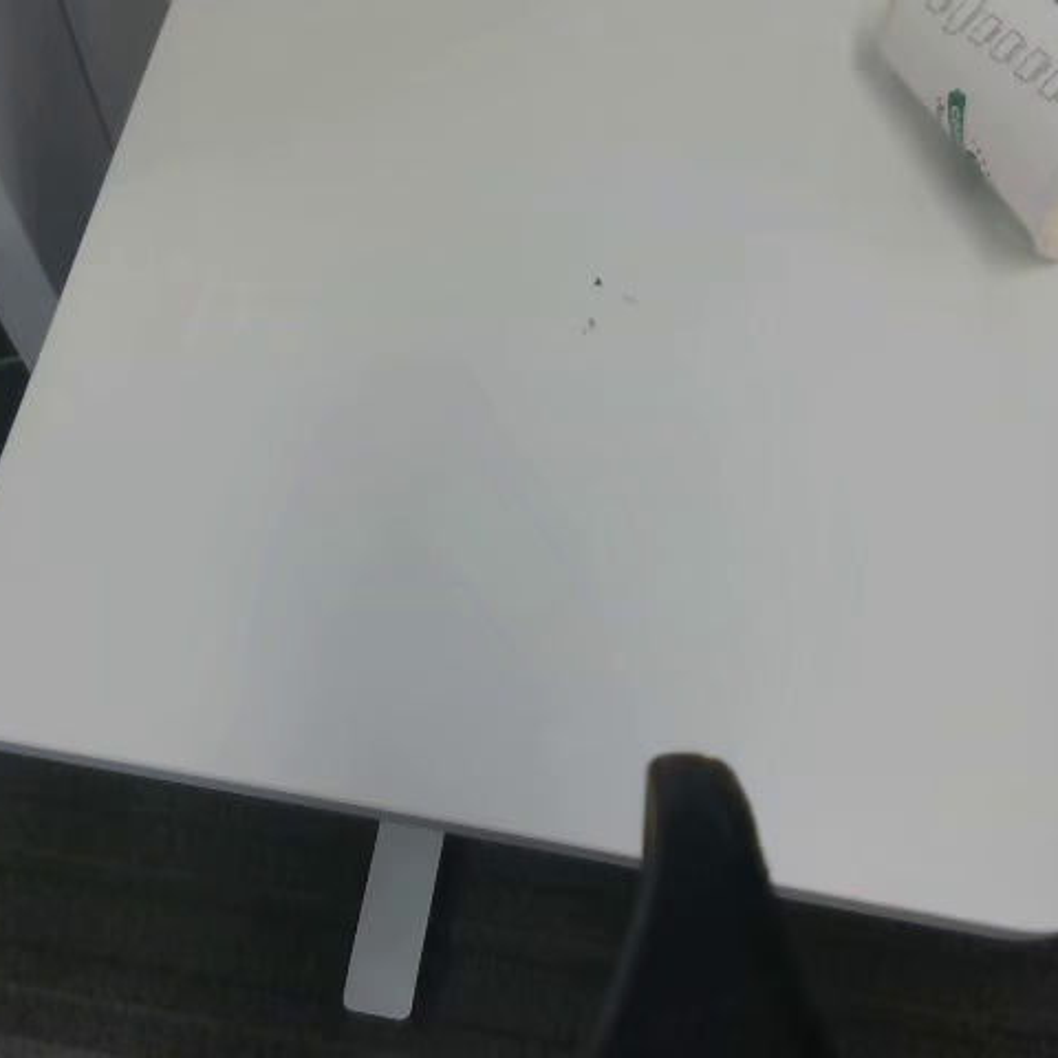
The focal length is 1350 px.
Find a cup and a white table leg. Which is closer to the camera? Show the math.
Cup: pixel (1037, 113), depth ≈ 52.7 cm
White table leg: pixel (400, 913), depth ≈ 137.3 cm
Compare the depths: 52.7 < 137.3
Closer: cup
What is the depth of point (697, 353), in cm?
55.4
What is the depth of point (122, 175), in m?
0.597
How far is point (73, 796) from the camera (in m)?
1.466
